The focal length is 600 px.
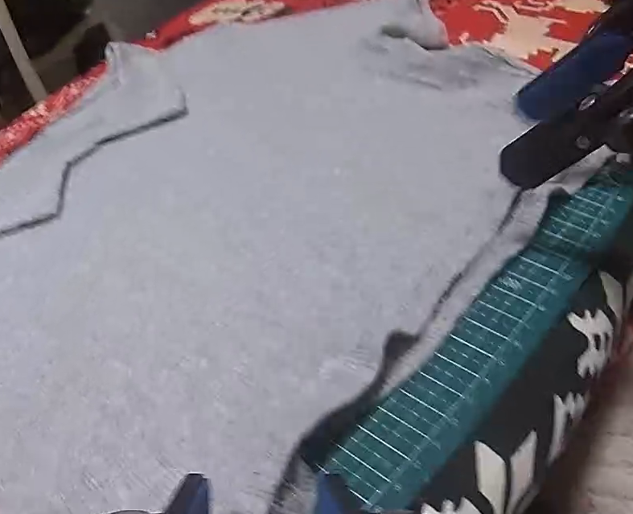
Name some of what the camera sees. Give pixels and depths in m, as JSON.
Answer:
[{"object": "green cutting mat", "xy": [492, 336], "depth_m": 0.215}, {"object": "grey T-shirt", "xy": [170, 272], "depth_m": 0.283}]

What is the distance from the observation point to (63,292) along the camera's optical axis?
294mm

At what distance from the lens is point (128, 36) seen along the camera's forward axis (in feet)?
5.449

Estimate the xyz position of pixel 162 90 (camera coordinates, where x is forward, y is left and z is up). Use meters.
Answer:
(0.451, 0.118, 0.134)

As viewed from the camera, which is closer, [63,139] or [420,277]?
[420,277]

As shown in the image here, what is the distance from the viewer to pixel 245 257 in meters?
0.278

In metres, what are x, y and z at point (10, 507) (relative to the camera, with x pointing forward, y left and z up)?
(0.196, 0.119, -0.095)

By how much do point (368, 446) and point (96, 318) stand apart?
0.493 ft

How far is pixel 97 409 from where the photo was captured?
227 millimetres

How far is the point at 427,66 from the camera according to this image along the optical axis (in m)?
0.370

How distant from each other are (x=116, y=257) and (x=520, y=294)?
201 millimetres

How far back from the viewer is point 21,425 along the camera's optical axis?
0.229m

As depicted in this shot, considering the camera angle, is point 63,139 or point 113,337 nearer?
point 113,337

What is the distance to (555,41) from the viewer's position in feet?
1.247

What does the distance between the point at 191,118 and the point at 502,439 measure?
308 mm

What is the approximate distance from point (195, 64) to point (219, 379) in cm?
34.2

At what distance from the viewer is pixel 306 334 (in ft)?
0.763
